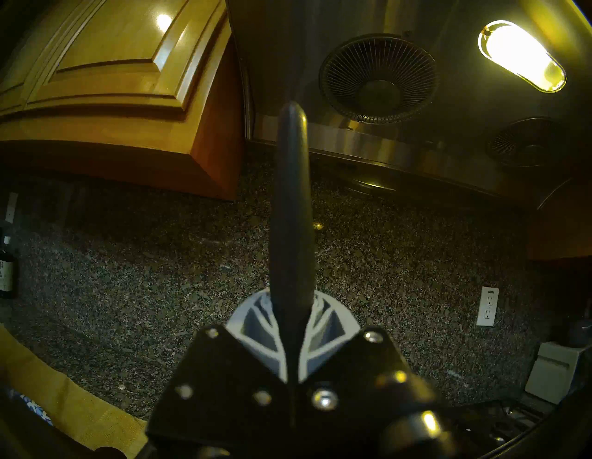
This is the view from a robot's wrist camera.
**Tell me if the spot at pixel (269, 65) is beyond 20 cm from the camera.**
yep

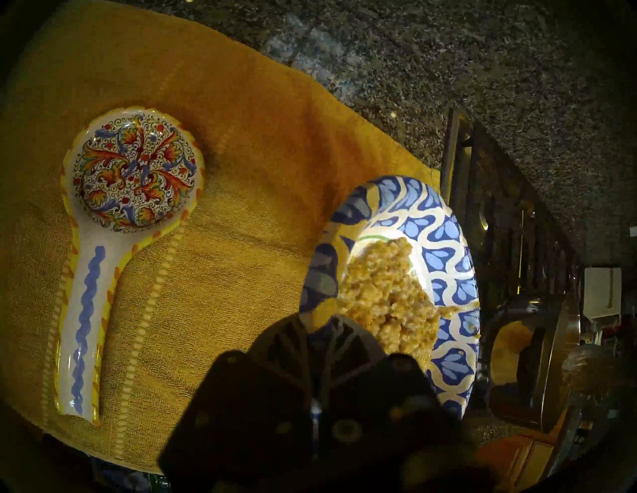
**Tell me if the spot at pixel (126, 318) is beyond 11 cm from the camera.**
yep

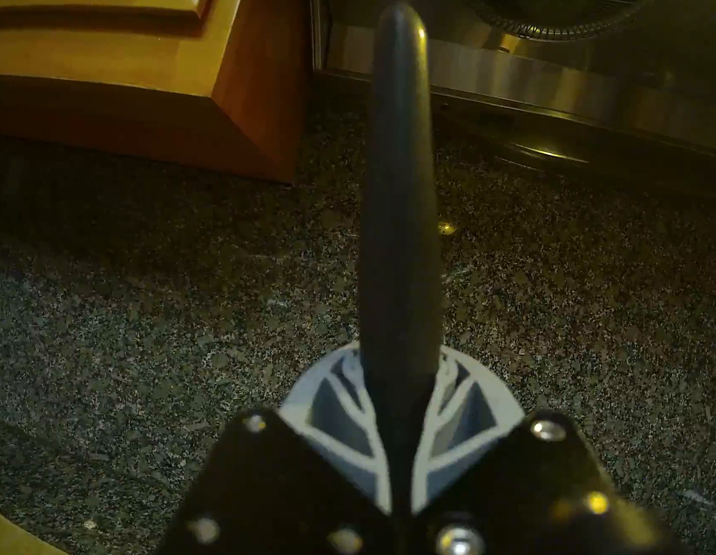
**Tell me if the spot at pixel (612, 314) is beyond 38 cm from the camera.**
yep

